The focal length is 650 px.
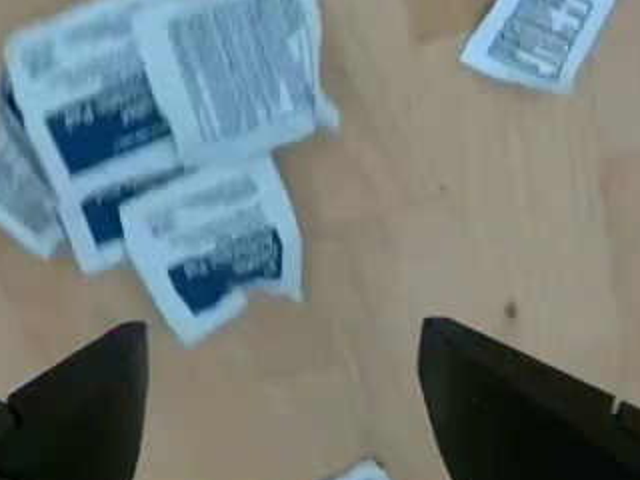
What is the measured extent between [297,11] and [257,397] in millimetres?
123

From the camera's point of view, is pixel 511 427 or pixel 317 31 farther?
pixel 317 31

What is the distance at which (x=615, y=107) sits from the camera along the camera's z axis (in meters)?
0.210

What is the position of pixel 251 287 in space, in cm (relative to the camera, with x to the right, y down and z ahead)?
(-2.2, 1.5, 20.1)

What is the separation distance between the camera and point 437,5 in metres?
0.188

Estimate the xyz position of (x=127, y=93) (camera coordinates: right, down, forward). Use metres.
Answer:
(-0.053, -0.040, 0.171)

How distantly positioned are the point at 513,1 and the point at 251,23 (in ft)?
0.245

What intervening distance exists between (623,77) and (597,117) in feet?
0.044

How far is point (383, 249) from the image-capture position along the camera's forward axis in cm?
20.9

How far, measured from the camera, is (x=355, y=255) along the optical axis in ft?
0.683

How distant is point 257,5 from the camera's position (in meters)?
0.175

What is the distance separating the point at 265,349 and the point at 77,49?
11.0 centimetres

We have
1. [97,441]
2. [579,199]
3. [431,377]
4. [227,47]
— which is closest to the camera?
[97,441]

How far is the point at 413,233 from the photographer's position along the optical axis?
21.0 centimetres

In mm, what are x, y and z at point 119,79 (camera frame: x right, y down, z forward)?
(-55, -44, 169)

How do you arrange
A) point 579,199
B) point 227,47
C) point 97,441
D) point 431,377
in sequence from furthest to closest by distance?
point 579,199 → point 227,47 → point 431,377 → point 97,441

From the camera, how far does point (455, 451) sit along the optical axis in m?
0.096

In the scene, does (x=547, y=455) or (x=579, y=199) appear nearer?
(x=547, y=455)

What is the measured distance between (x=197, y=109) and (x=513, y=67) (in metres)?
0.093

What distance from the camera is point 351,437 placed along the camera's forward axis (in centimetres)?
23.1

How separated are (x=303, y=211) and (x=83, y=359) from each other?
12.2cm

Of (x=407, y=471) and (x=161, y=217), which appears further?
(x=407, y=471)

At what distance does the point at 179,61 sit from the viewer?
0.567 ft
